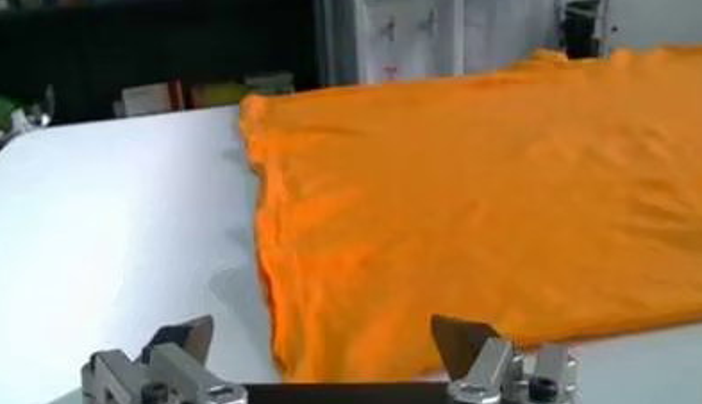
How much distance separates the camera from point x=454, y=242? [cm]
The depth is 34.1 cm.
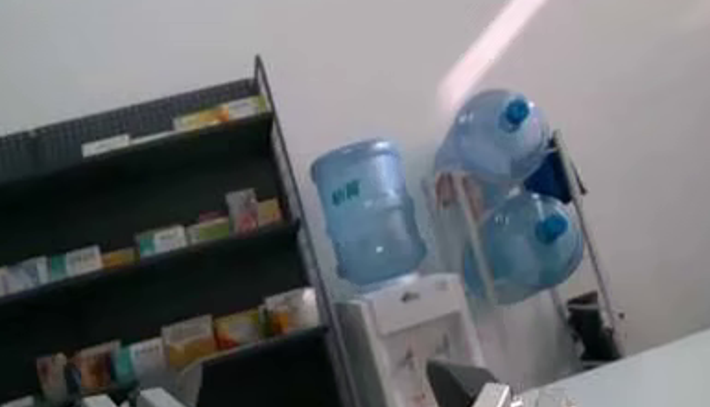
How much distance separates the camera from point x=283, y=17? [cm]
The depth is 204.8 cm.
